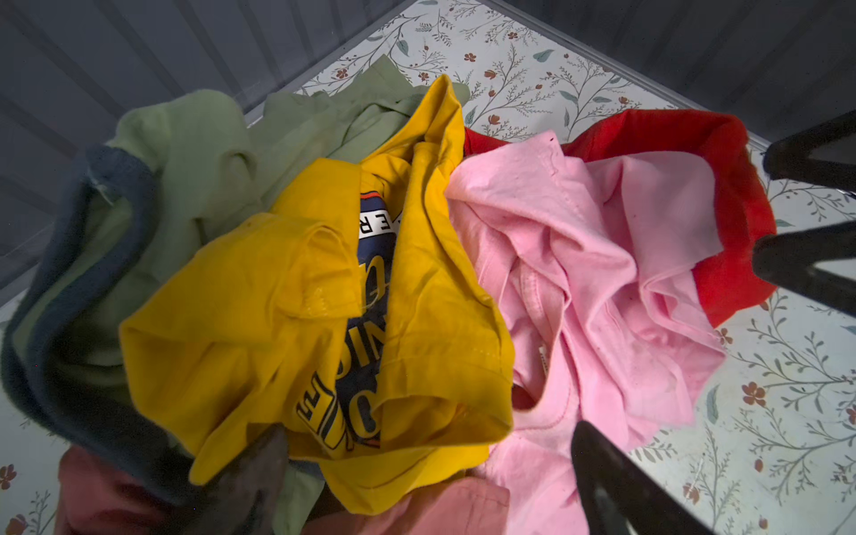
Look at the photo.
Imagine arms parked at each side of the frame. Which arm, right or left, would need to stretch less to reach the olive green garment @ (224, 168)? -> left
To get the pink garment @ (586, 240) out of the picture by the longest sideways route, do I slide it left or right? -> left
